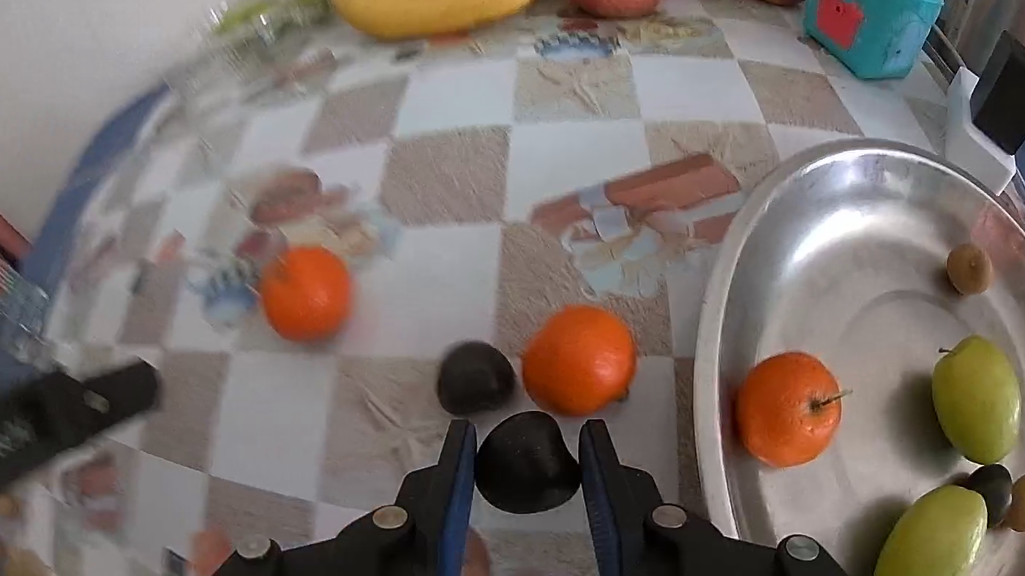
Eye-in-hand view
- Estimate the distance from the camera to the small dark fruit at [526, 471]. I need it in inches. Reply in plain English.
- Its depth is about 4.4 inches.
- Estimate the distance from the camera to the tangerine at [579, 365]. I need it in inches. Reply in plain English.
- Its depth is about 5.0 inches.
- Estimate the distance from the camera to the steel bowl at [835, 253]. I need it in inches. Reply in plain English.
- Its depth is about 6.1 inches.
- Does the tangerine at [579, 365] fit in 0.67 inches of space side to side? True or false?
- false
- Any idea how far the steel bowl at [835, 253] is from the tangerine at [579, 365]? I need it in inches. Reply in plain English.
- Best guess: 5.0 inches.
